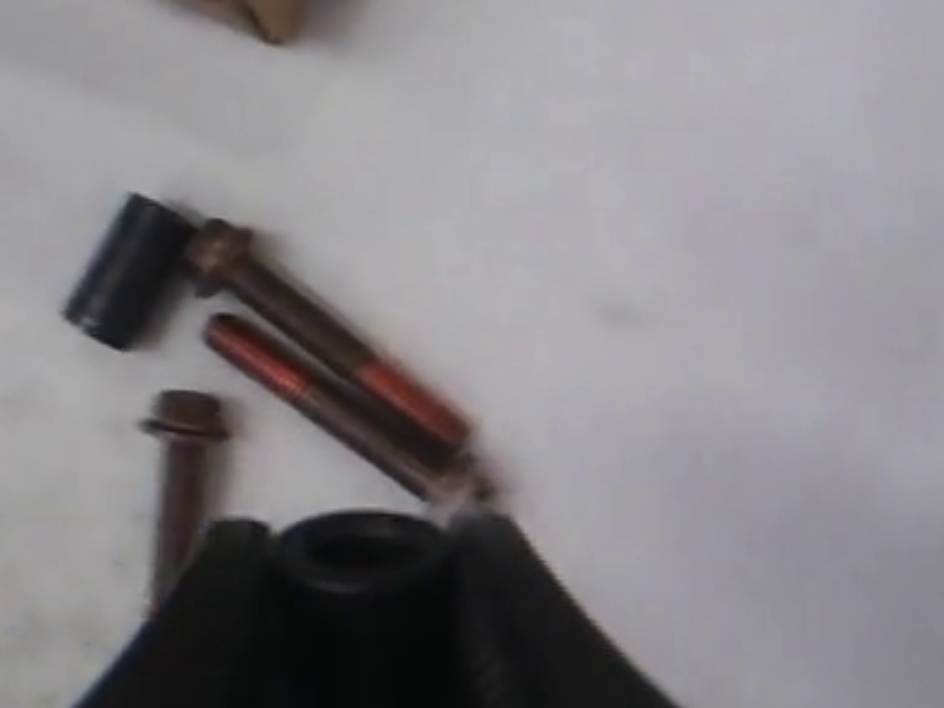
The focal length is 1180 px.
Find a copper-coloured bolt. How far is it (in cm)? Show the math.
Location: (222, 255)
Edges: (192, 240), (462, 417)
Apparent span = √((462 − 192)² + (417 − 240)²) = 323 px
Physical span ≈ 7.3 cm
Depth = focal length × physical span ÷ apparent span = 1180 × 7.3 ÷ 323 = 26.7 cm
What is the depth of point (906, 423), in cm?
25.2
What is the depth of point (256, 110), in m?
0.28
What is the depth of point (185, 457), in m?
0.27
